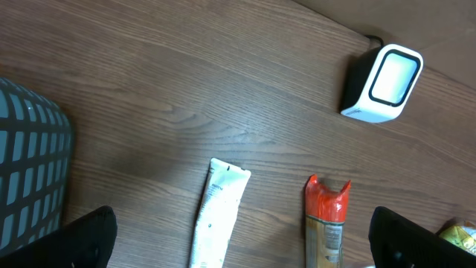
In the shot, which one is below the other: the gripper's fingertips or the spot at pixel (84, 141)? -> the gripper's fingertips
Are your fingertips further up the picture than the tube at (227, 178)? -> no
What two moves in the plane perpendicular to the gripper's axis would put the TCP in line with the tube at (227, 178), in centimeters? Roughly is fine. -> left by 2cm; down by 16cm
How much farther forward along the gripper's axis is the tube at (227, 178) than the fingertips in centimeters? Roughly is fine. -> 25cm
